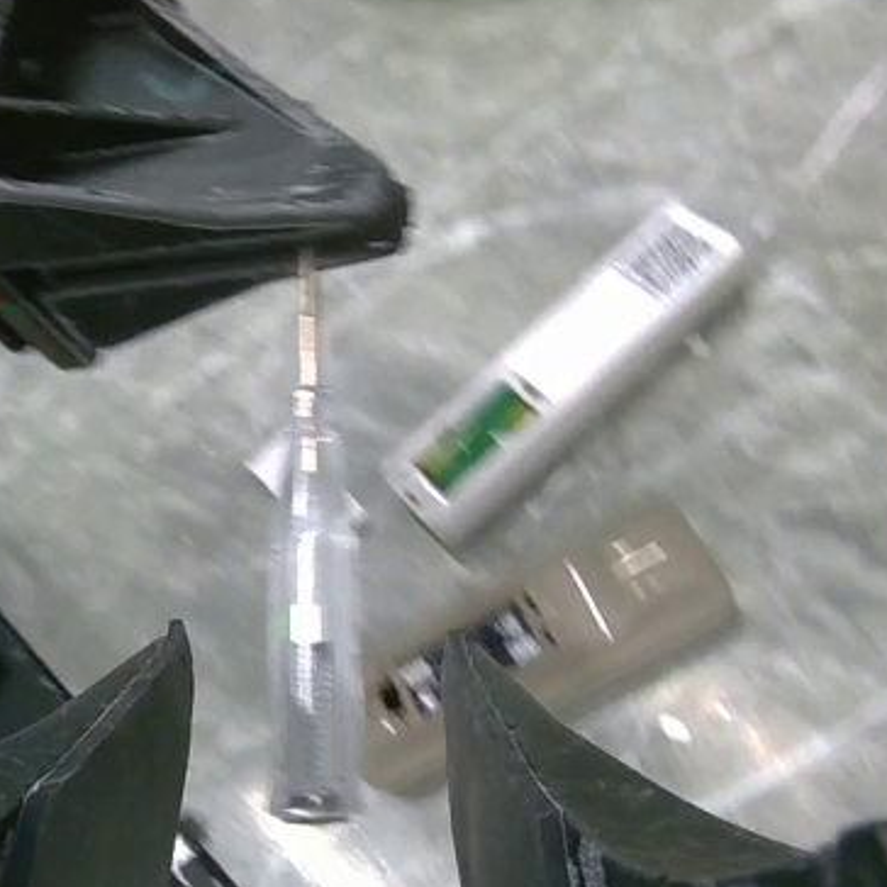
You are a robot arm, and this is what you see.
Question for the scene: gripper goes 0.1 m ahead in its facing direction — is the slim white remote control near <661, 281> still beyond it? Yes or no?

Yes

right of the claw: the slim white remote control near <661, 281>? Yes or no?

Yes

